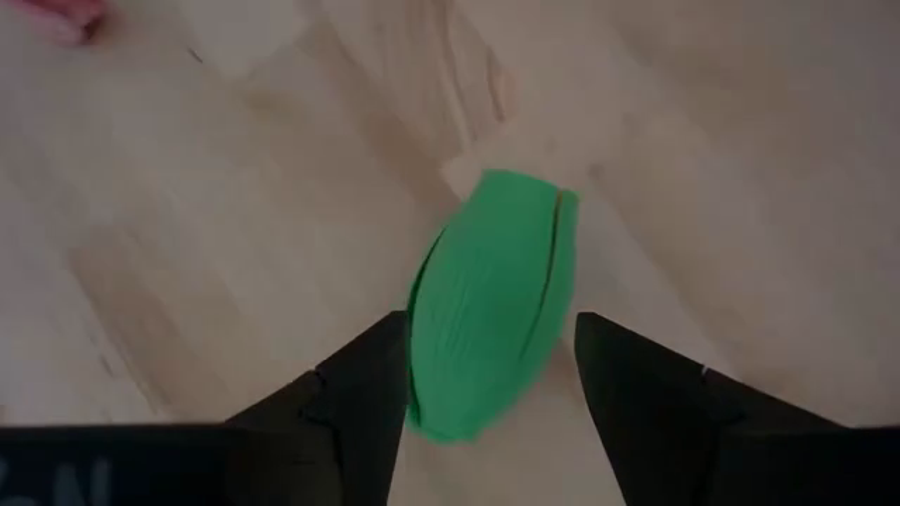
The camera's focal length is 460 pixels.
the ribbed green plastic toy vegetable length:
88 mm
distance camera to the ribbed green plastic toy vegetable:
139 mm
the ribbed green plastic toy vegetable measured width:
48 mm
